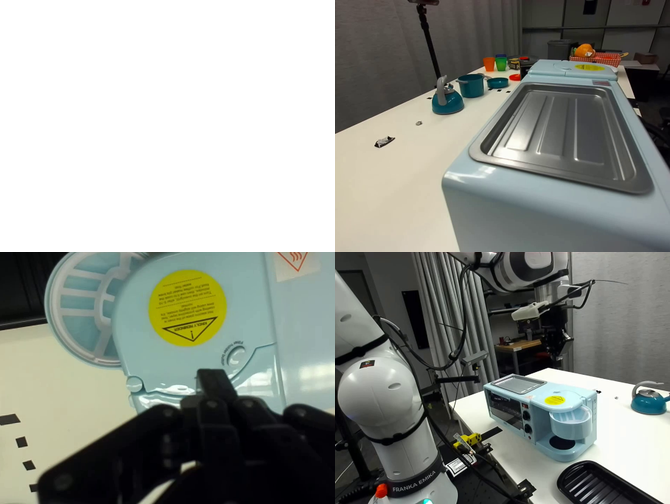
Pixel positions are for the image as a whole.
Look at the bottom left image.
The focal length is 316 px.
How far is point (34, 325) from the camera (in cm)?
48.5
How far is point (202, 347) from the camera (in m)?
0.28
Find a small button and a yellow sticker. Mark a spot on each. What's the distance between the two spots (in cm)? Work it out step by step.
Small button: at (237, 357), depth ~ 27.6 cm
Yellow sticker: at (188, 306), depth ~ 26.4 cm
Offset in the image plane ~ 6.1 cm
Depth offset = 27.6 - 26.4 = 1.2 cm
Straight-line distance = sqrt(offset in the image plane**2 + depth offset**2) = sqrt(6.1**2 + 1.2**2) = 6.2 cm
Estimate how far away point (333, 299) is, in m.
0.27
